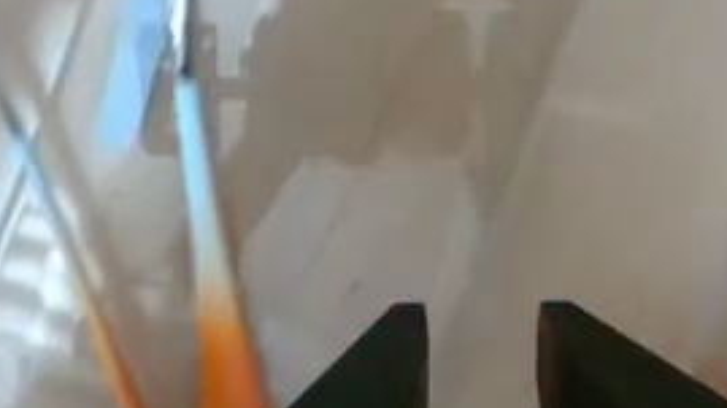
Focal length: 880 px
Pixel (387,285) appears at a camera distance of 204 millimeters.
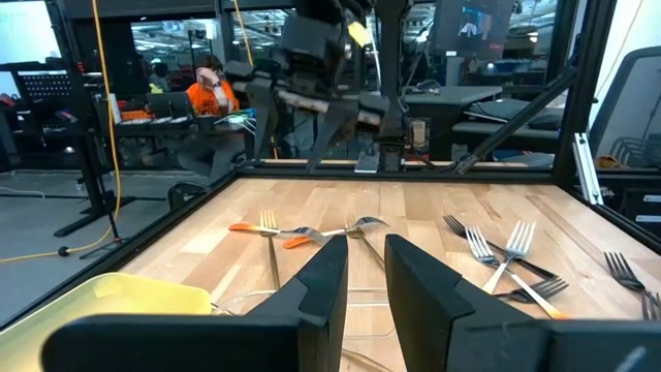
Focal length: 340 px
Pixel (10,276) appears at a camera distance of 2102 millimeters.
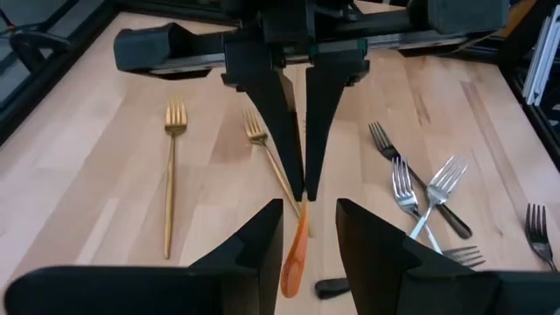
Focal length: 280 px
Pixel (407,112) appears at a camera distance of 426 millimeters.
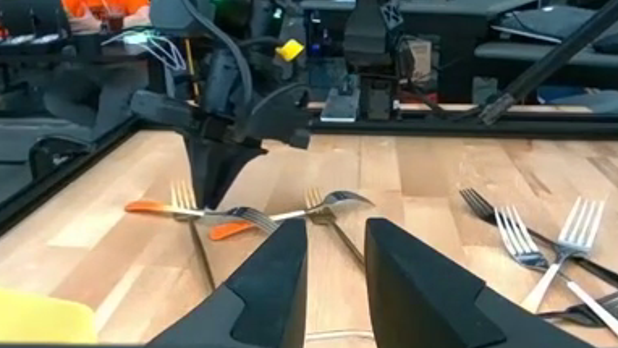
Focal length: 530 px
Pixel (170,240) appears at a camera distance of 484 millimeters.
